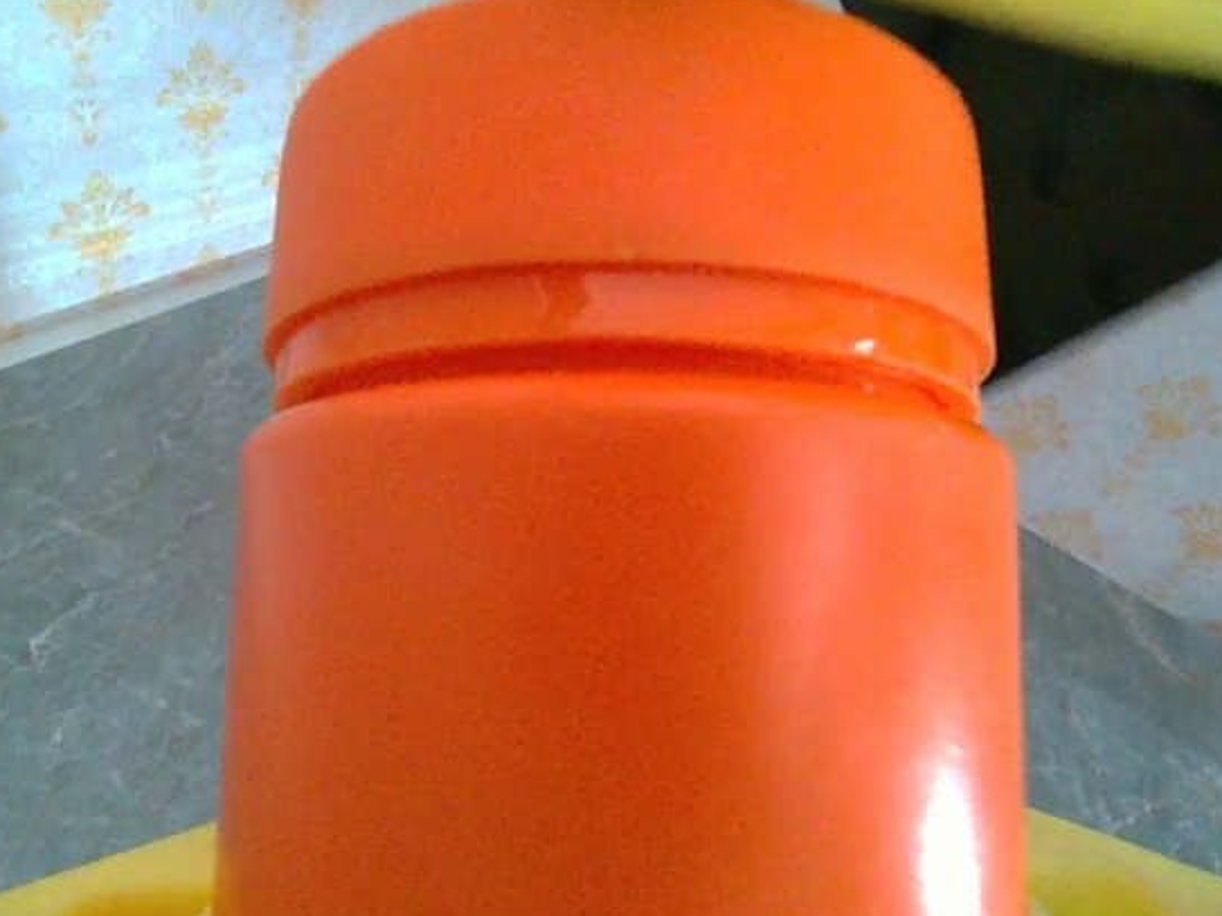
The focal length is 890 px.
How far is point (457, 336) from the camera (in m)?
0.052
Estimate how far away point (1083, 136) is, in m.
0.102
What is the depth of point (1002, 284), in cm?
11.5
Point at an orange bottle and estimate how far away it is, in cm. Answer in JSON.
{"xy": [624, 728], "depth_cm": 4.8}
